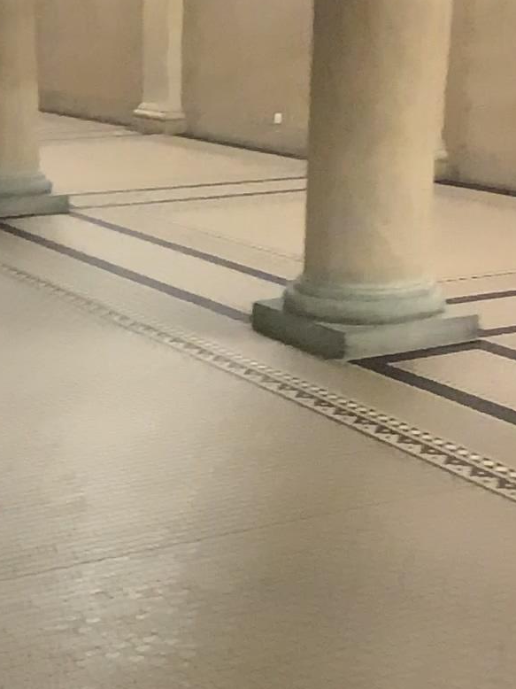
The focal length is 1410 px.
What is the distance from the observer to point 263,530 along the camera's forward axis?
3.99 meters

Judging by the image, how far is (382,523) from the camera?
161 inches

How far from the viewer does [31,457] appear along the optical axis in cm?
449

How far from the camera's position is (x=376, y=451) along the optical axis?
470cm

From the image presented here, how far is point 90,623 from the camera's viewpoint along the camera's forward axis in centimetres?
337

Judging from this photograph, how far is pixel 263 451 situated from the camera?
4.65 m

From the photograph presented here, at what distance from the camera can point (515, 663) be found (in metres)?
3.26
